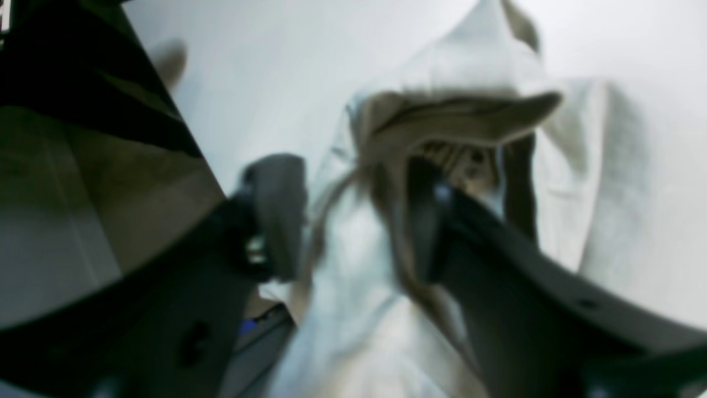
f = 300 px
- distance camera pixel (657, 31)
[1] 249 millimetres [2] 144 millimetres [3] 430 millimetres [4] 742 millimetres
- 2
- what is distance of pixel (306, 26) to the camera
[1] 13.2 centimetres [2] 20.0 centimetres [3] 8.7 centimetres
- 2
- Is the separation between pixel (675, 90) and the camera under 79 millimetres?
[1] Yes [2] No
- 2
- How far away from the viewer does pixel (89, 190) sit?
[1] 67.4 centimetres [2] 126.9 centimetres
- 2
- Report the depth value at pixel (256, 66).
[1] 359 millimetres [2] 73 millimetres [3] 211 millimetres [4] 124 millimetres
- 3
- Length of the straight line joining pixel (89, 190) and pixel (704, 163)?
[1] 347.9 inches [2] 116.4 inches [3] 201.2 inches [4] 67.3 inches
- 4
